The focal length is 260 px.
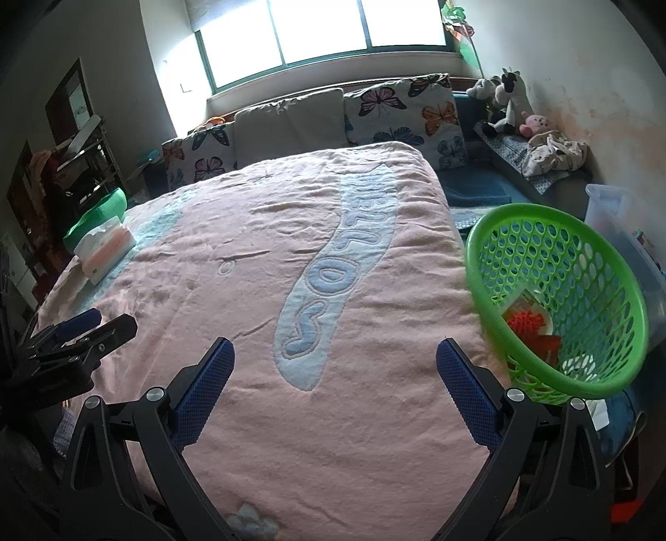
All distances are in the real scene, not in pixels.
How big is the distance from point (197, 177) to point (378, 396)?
1.445m

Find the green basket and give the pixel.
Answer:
(616, 362)

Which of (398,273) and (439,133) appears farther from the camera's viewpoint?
(439,133)

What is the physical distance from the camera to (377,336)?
20.6 cm

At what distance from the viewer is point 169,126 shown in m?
1.284

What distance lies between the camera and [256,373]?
0.200 m

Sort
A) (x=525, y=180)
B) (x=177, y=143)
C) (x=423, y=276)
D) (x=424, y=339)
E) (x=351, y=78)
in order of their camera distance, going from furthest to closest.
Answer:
(x=351, y=78) → (x=177, y=143) → (x=525, y=180) → (x=423, y=276) → (x=424, y=339)

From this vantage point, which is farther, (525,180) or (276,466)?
(525,180)

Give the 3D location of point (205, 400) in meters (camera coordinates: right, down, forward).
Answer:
(-0.048, 0.049, 0.077)

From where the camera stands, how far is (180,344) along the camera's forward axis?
23.5cm

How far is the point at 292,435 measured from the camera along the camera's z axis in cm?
15.7

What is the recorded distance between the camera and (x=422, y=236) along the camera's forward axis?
0.277 meters

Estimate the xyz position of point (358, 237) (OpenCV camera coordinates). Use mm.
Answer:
(29, -38, 311)

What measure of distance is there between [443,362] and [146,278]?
0.444 metres

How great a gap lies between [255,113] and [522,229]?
1.289 m

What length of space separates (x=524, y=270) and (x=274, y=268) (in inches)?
14.70

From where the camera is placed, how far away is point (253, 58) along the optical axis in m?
1.541

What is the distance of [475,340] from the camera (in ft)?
0.583
